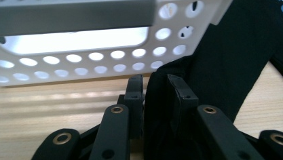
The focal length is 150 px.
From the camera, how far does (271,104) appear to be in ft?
0.433

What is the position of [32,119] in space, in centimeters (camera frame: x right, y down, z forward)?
(-8.3, 3.0, 11.1)

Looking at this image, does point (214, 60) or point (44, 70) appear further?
point (214, 60)

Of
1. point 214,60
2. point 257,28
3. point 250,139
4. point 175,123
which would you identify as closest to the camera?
point 250,139

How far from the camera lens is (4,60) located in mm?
92

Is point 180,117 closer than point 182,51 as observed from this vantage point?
Yes

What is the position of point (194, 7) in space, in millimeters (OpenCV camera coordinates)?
(29, -40, 79)

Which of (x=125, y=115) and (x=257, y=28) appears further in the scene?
(x=257, y=28)

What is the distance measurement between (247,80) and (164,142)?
10.0cm

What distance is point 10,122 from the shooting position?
0.357 ft

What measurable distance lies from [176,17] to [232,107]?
82mm

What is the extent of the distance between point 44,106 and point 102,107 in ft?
0.148

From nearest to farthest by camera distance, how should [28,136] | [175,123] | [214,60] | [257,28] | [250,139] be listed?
[250,139], [175,123], [28,136], [214,60], [257,28]

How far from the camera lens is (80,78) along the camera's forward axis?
0.120m

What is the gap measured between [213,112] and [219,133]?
1.6 centimetres

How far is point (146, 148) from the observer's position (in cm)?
8.8

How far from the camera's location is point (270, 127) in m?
0.121

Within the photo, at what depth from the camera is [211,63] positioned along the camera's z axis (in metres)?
0.142

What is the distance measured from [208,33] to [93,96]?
0.476ft

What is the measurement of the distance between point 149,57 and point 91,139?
6.6 centimetres

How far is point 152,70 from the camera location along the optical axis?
0.353 feet

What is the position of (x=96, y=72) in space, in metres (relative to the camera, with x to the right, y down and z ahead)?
(-0.036, -0.006, 0.115)

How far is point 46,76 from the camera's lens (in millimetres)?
112
